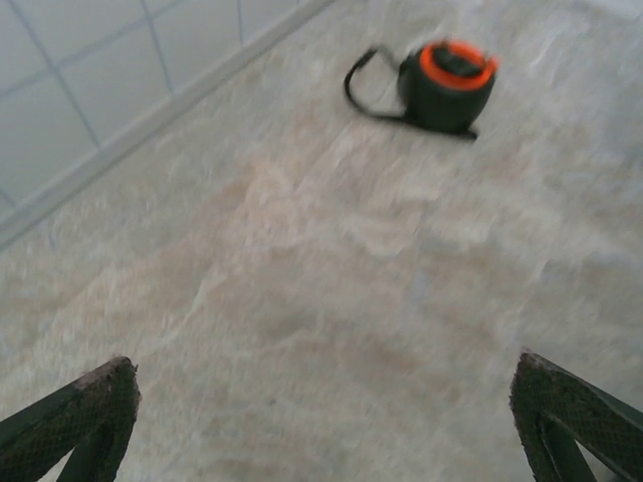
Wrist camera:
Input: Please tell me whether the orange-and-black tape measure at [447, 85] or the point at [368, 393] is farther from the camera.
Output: Given the orange-and-black tape measure at [447, 85] and the point at [368, 393], the farther one from the lens is the orange-and-black tape measure at [447, 85].
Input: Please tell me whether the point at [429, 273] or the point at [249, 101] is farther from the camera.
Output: Given the point at [429, 273] and the point at [249, 101], the farther one from the lens is the point at [249, 101].
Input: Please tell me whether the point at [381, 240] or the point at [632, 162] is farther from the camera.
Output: Given the point at [381, 240] and the point at [632, 162], the farther one from the lens is the point at [632, 162].
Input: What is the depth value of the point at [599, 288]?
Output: The estimated depth of the point at [599, 288] from the camera is 21 centimetres.
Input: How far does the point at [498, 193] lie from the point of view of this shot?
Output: The scene depth at the point at [498, 193] is 24 centimetres.
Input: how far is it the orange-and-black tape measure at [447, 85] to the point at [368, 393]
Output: As the crow flies, the orange-and-black tape measure at [447, 85] to the point at [368, 393] is 18 centimetres.
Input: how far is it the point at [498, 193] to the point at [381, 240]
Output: Measured in 3D, the distance from the point at [498, 193] to the point at [381, 240] is 8 centimetres.
